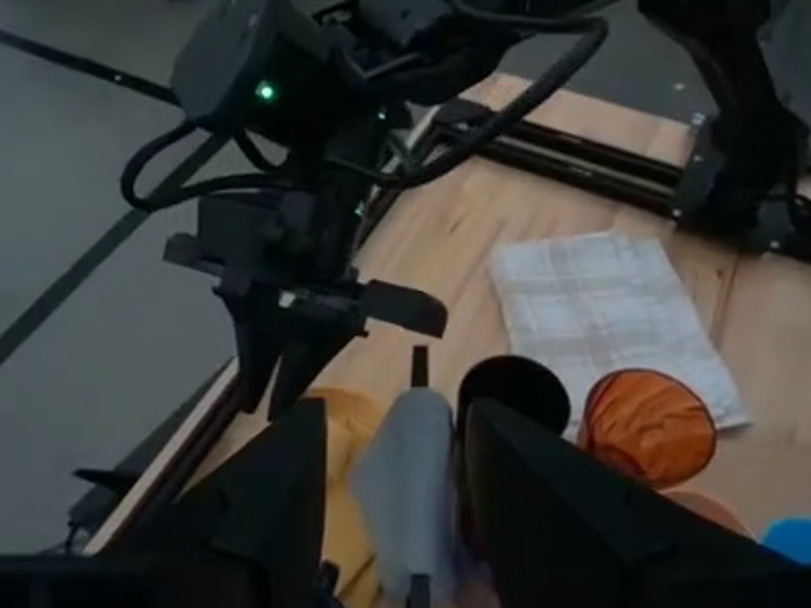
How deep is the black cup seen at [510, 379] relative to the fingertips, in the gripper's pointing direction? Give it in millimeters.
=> Around 349 millimeters
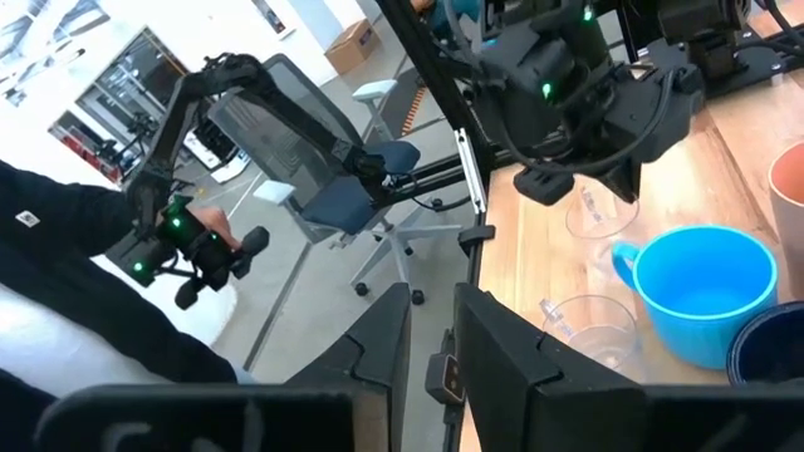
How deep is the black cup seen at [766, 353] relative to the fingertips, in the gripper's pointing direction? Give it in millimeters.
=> Around 123 millimeters
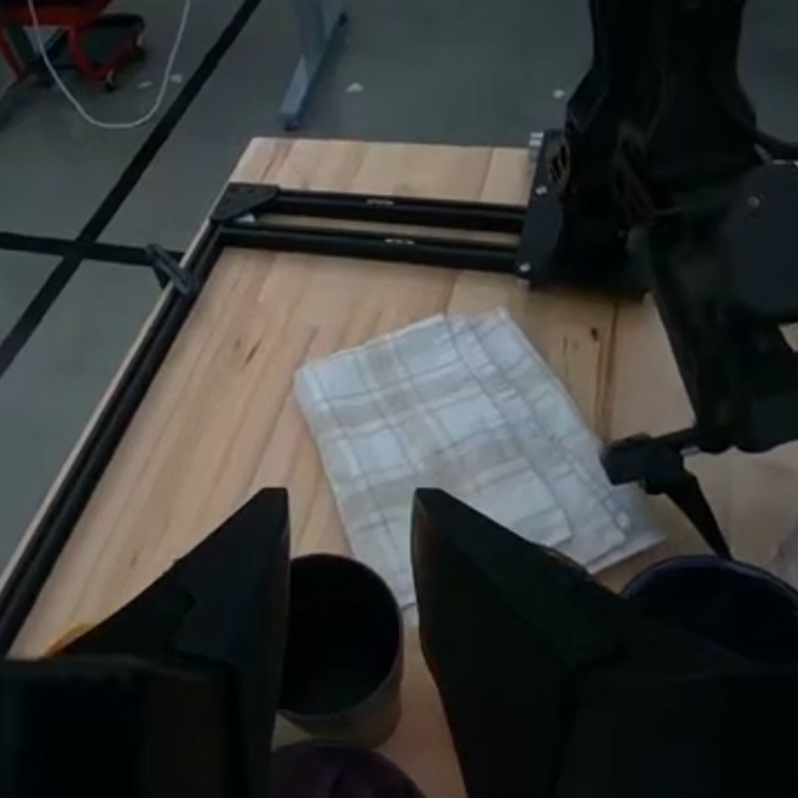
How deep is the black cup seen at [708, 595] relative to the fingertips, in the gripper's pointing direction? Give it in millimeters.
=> Around 209 millimeters
